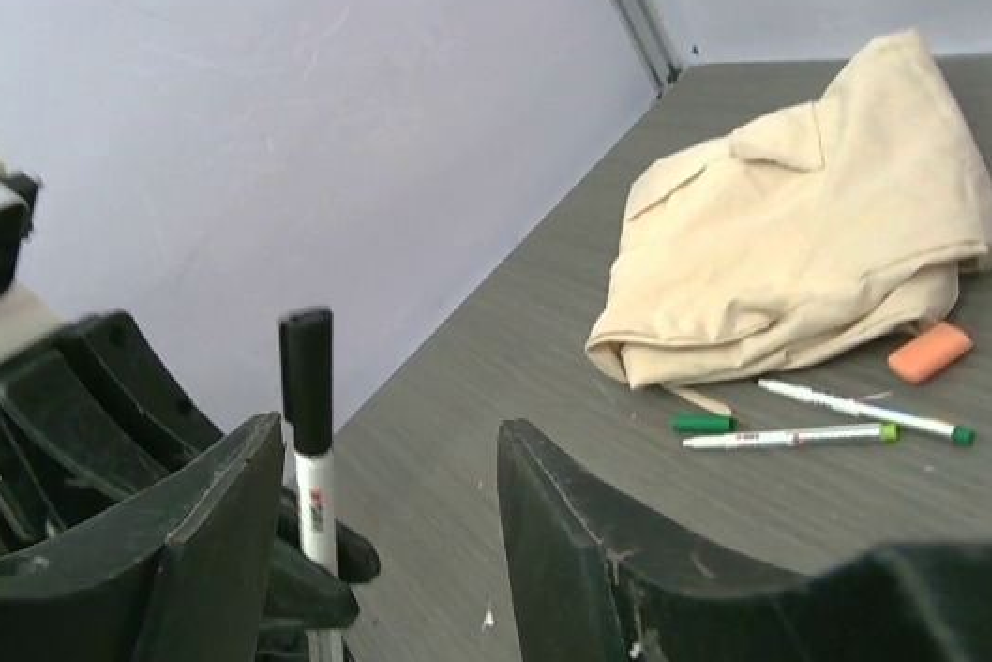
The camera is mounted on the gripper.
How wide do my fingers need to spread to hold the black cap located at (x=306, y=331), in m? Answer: It's about 0.013 metres across.
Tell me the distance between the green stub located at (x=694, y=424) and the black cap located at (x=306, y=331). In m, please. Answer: Around 0.414 metres, point to point.
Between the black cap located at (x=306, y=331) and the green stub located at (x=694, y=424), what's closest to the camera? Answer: The black cap sits closer.
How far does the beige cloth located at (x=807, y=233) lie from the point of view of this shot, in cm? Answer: The beige cloth located at (x=807, y=233) sits about 52.9 centimetres away.
